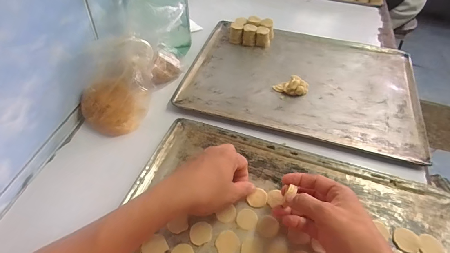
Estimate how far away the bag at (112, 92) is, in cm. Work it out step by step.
Endpoints: (146, 41), (99, 133)
Physical size: about 17.8 cm
Size in the image = sqrt((146 - 99)^2 + (133 - 41)^2) = 103 px
Focal length: about 280 px
Distance from the camera = focal length * physical size / size in the image = 280 * 17.8 / 103 = 48.4 cm
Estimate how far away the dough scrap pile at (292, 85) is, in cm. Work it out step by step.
Endpoints: (272, 85), (304, 94)
Physical size: about 6.8 cm
Size in the image = sqrt((304 - 272)^2 + (94 - 85)^2) = 33 px
Distance from the camera = focal length * physical size / size in the image = 280 * 6.8 / 33 = 57.7 cm
